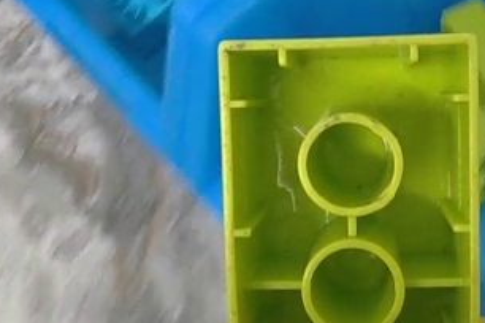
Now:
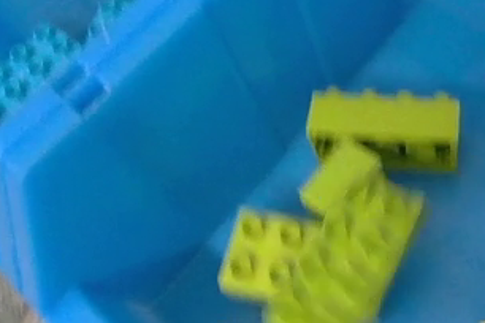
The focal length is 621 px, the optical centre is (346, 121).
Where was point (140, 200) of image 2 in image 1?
hidden
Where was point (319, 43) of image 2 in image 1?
out of view
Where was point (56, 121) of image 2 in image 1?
out of view
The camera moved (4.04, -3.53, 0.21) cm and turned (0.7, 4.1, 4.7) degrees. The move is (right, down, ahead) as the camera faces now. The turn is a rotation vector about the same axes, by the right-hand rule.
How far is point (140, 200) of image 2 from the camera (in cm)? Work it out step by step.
In image 1: hidden, so can't triangulate
Depth ~ 22.9 cm
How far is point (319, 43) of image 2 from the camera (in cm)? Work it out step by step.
In image 1: out of view, so can't triangulate
Depth ~ 27.0 cm
